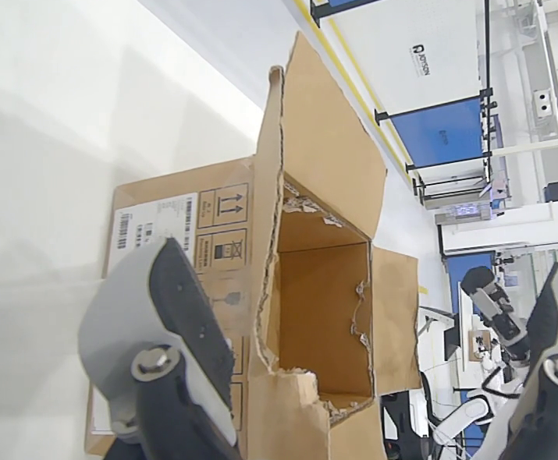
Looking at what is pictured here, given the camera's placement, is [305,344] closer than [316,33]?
Yes

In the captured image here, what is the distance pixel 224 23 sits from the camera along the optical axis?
167.5cm

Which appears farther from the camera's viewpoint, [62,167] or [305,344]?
[305,344]

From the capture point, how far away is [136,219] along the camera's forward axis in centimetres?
35.6

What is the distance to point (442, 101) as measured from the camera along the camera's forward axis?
3.293 meters

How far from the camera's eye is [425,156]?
4.422 m

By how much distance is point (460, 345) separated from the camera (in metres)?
2.370

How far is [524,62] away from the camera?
5.340 meters

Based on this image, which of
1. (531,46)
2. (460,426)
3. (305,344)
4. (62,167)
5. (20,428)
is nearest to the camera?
(20,428)

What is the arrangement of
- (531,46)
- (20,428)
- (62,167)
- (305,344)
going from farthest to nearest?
(531,46), (305,344), (62,167), (20,428)

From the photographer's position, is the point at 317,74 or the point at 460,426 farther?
the point at 460,426

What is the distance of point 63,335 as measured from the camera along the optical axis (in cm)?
33.8

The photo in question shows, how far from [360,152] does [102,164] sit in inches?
11.26

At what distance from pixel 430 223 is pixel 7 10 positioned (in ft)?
20.185

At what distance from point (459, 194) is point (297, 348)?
5453mm

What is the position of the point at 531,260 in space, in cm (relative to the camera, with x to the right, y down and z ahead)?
(440.0, 51.4, 579.4)

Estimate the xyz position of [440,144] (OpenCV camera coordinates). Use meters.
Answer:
(1.847, -1.009, 4.100)

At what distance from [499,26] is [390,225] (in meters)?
4.105

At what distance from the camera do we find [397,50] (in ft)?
9.126

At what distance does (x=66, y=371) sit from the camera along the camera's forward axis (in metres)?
0.333

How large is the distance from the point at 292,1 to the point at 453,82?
61.61 inches

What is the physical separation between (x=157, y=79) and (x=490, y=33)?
2.843 m

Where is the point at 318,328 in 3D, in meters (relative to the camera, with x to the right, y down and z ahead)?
(0.058, 0.150, 0.562)
